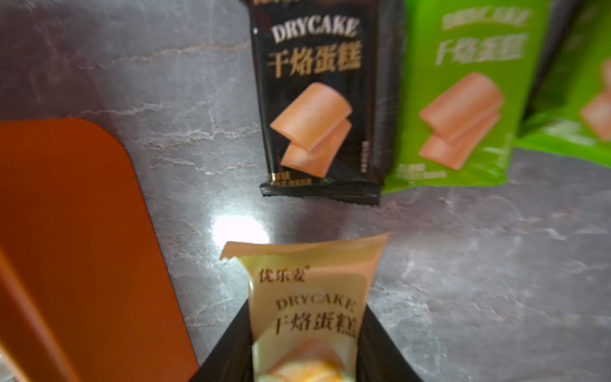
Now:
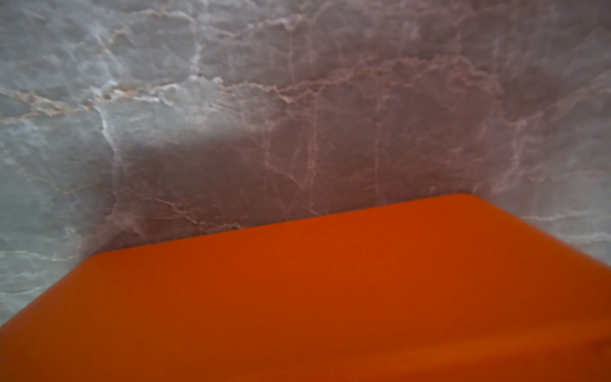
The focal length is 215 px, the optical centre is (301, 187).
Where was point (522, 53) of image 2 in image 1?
out of view
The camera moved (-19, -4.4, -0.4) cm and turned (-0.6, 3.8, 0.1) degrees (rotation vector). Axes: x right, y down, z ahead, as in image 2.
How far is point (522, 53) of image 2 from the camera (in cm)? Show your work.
Match in image 1: out of view, so can't triangulate
Depth by eye: about 7.2 cm
